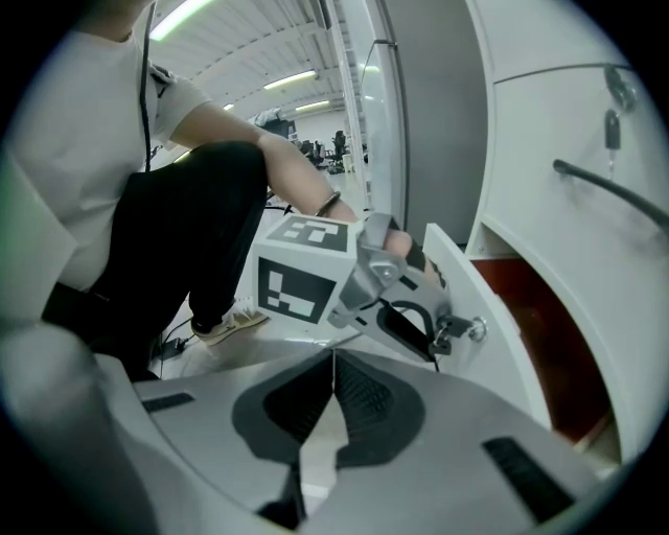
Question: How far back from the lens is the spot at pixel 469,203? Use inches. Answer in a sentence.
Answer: The camera sees the spot at pixel 469,203 at a depth of 16.8 inches.

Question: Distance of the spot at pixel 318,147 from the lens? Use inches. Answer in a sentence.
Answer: The spot at pixel 318,147 lies at roughly 157.6 inches from the camera.

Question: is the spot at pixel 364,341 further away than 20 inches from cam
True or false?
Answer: false

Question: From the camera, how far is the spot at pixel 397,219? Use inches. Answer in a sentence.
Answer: From where the picture was taken, the spot at pixel 397,219 is about 19.6 inches away.

